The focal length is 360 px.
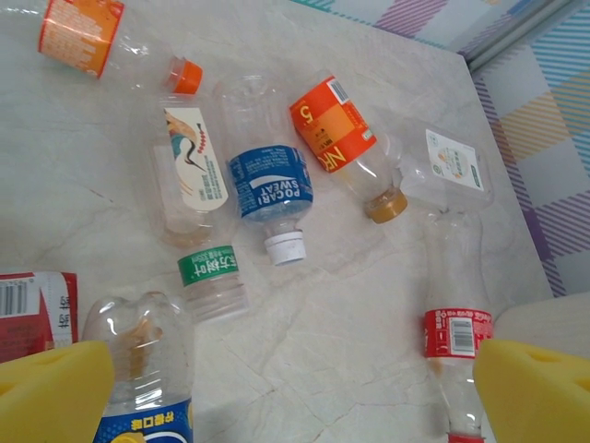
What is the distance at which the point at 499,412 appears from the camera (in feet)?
0.275

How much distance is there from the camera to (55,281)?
18.1 centimetres

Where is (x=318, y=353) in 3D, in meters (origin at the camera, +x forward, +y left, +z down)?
(0.312, -0.025, 0.113)

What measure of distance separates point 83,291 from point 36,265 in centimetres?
3.3

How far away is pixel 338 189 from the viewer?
385mm

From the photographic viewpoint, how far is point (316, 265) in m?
0.340

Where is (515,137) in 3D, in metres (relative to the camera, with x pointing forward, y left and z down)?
(0.636, -0.401, -0.152)

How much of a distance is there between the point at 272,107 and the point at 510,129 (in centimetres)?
53.8

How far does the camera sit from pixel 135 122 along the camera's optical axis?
29.6cm

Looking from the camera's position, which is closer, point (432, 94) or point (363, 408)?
point (363, 408)

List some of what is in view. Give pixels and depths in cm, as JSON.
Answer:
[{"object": "Pocari Sweat bottle", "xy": [275, 198], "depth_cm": 27.5}]

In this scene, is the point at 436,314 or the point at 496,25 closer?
the point at 436,314

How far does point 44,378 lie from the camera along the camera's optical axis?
0.070 metres

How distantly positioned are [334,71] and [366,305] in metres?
0.282

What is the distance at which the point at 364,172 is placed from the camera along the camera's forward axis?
1.165ft

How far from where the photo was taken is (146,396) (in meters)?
0.190

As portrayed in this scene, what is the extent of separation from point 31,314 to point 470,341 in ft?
1.097

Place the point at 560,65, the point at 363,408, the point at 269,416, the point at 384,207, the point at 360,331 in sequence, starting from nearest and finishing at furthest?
1. the point at 269,416
2. the point at 363,408
3. the point at 360,331
4. the point at 384,207
5. the point at 560,65
